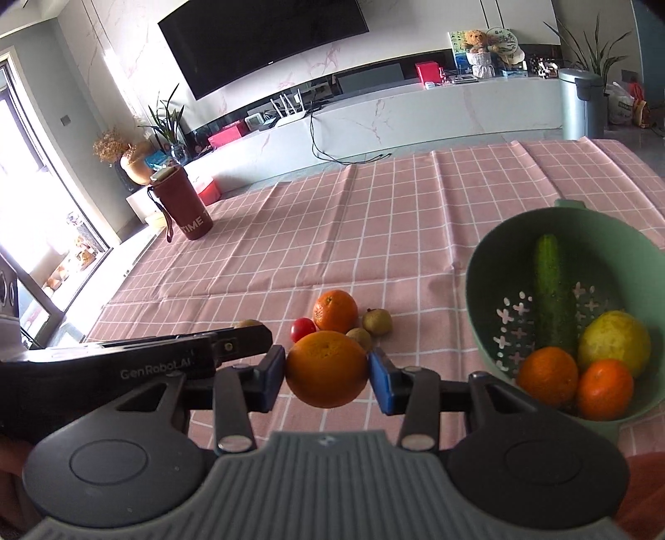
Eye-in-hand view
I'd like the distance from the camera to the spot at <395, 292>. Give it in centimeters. Roughly 33.0cm from the viewpoint.
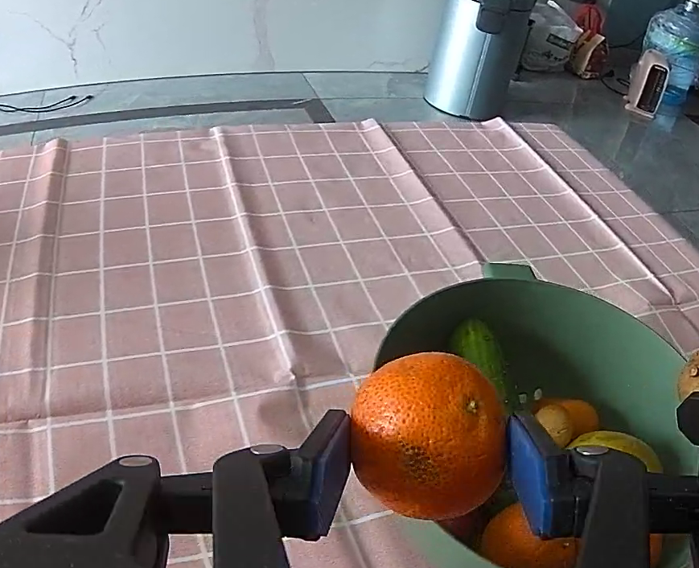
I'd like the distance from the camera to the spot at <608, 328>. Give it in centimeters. Roughly 34.1cm from the viewpoint.
